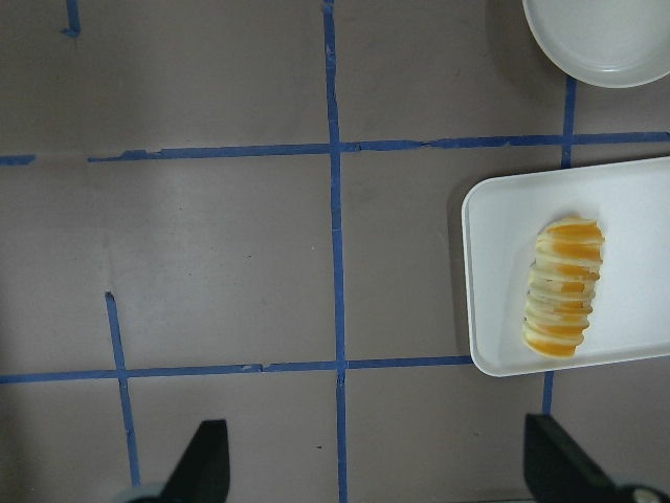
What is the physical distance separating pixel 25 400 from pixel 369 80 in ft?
1.706

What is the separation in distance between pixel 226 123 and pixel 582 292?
0.397 m

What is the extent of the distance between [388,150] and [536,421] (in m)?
0.386

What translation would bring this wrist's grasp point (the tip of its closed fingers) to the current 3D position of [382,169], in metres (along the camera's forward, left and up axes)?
(0.337, -0.032, 0.141)

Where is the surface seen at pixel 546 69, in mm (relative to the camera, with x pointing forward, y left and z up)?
(478, -203, 177)

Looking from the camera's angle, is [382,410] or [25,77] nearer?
[25,77]

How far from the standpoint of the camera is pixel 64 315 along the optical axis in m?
0.526

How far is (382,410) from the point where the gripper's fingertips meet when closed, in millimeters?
422

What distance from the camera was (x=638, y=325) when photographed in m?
0.542

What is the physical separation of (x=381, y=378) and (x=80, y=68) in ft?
1.468

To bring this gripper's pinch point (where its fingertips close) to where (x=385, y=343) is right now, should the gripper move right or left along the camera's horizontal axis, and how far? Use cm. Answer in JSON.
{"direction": "right", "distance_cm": 3.9}

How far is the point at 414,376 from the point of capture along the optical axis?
55.1 cm

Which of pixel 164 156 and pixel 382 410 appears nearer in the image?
pixel 164 156

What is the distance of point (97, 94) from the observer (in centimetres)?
47.2

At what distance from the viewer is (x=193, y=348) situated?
1.764 feet

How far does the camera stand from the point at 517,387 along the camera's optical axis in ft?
1.827

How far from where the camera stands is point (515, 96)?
1.586 feet

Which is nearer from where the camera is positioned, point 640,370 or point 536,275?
point 536,275

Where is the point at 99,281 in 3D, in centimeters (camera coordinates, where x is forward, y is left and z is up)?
(51.7, 25.8, -3.5)

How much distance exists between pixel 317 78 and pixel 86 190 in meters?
0.261

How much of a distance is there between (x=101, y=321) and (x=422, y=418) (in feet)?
1.240

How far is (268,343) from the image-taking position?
1.765 feet

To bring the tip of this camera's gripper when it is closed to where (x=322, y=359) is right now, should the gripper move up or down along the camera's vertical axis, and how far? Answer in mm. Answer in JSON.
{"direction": "down", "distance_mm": 65}

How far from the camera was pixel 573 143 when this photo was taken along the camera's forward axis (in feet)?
1.624

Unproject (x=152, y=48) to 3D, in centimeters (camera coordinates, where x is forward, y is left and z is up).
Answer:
(46.4, 18.2, 19.2)
